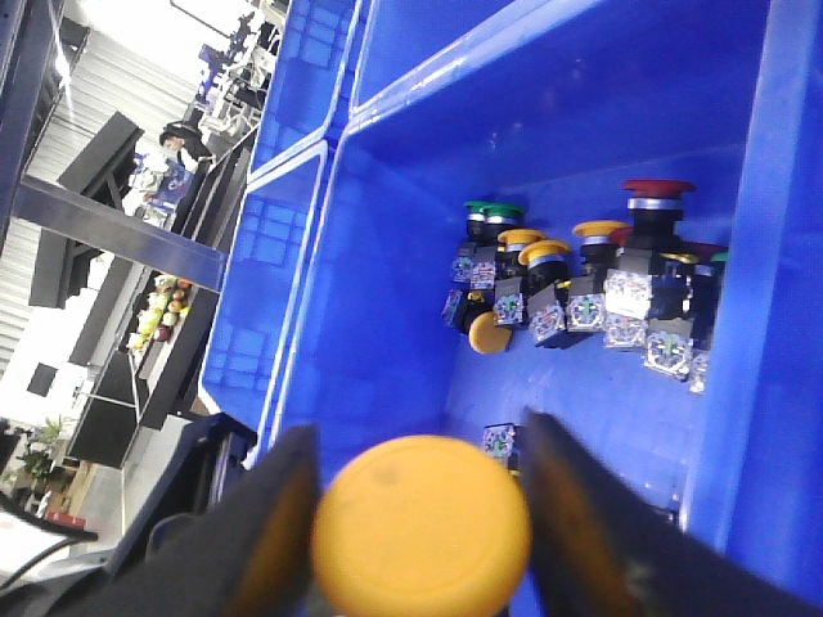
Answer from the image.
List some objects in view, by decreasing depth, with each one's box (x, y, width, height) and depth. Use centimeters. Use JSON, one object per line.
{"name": "blue plastic bin", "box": [249, 0, 120, 179], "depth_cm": 98.4}
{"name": "blue plastic bin", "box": [201, 141, 132, 293], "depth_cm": 97.2}
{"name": "blue plastic bin", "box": [266, 0, 557, 603], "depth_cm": 37.3}

